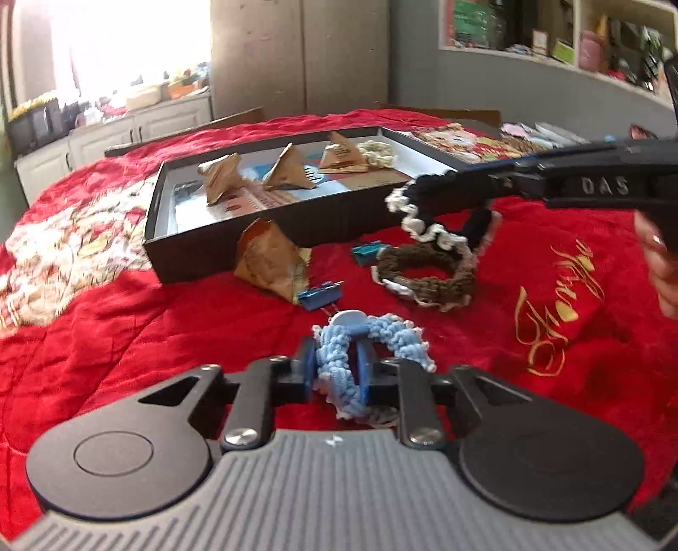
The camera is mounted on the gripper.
How far does the point at (119,250) lie from the point of view of this shot?

25.5 cm

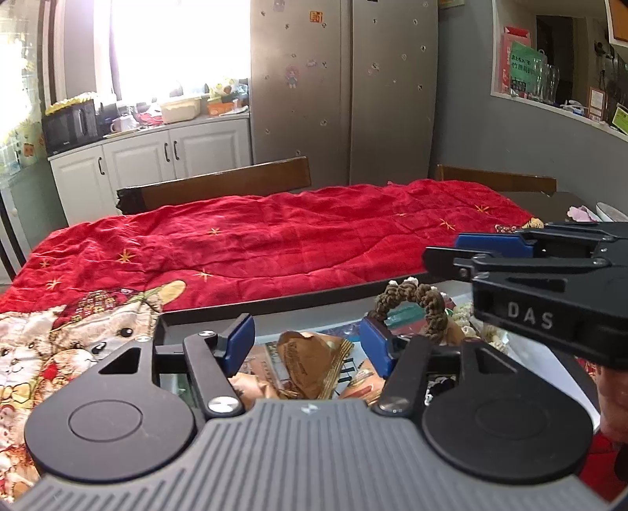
How far does the point at (322,186) lie from the point of view of this shot?

138.5 cm

